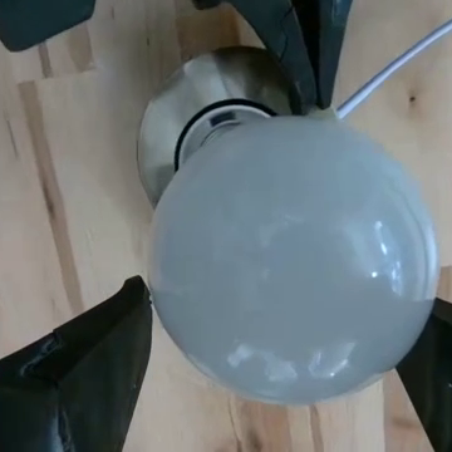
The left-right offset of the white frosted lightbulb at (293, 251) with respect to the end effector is one millimetre right.
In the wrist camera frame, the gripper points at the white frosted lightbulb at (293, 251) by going up.
